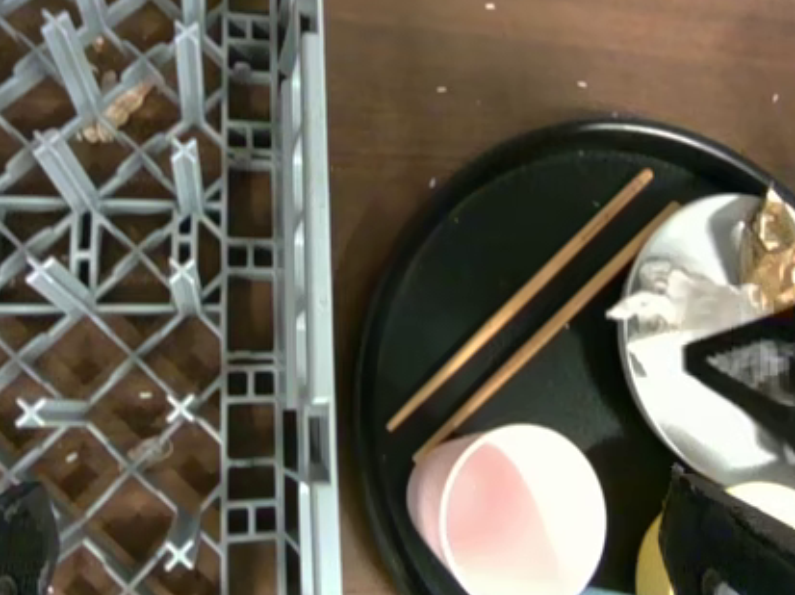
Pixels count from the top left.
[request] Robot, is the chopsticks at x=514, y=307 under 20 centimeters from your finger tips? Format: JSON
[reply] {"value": false}
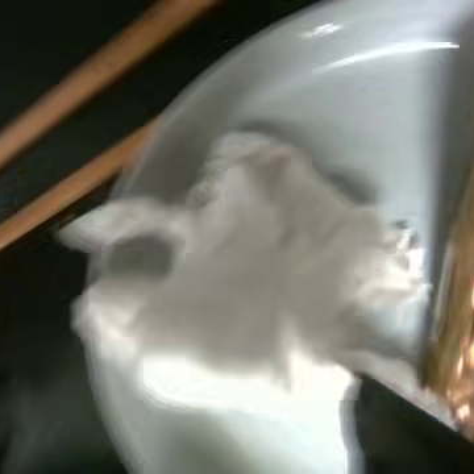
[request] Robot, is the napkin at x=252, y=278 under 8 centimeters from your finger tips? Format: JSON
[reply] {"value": true}
